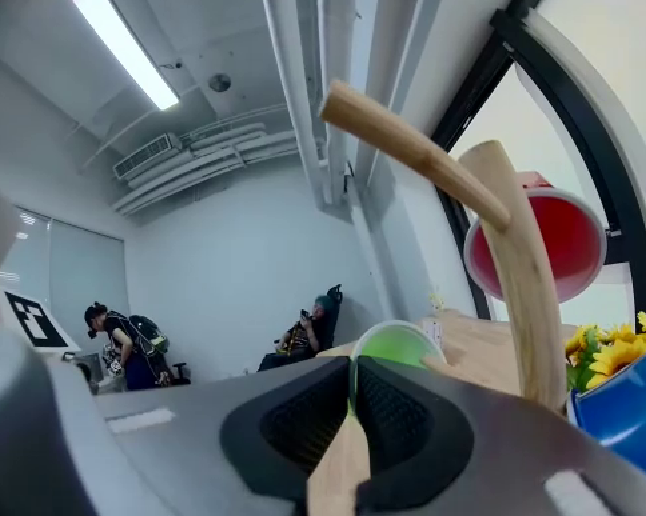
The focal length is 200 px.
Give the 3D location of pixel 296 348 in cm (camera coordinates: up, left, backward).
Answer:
(-76.6, 23.3, -164.1)

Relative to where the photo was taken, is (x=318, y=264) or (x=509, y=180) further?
(x=318, y=264)

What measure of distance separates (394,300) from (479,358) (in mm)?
1357

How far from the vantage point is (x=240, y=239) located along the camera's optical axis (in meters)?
2.392

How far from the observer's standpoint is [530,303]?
1.93 inches

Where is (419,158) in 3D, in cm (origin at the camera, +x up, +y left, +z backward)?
(2.4, -2.2, -4.1)

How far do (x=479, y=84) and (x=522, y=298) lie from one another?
1099 millimetres

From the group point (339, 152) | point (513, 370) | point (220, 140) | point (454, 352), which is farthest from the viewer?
point (220, 140)

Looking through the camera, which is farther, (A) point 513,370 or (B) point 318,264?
(B) point 318,264

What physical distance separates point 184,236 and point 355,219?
2.225m

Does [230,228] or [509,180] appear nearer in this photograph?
[509,180]

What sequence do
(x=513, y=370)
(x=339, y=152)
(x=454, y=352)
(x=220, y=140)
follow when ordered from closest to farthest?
(x=513, y=370), (x=454, y=352), (x=339, y=152), (x=220, y=140)

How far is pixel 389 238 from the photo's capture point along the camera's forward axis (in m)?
1.705

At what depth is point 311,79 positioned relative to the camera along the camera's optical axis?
5.939 feet

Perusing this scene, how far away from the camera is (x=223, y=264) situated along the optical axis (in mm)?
2357

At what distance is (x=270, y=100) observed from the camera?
2.009 meters

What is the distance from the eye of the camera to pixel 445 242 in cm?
109.5

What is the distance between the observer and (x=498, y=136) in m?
0.612

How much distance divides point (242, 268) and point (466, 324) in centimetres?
225.4

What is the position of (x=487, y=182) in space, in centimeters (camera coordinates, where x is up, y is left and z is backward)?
(2.8, -5.9, -5.6)

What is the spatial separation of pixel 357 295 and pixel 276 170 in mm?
1875

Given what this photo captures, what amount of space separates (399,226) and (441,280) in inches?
19.56

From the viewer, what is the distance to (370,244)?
177.0cm
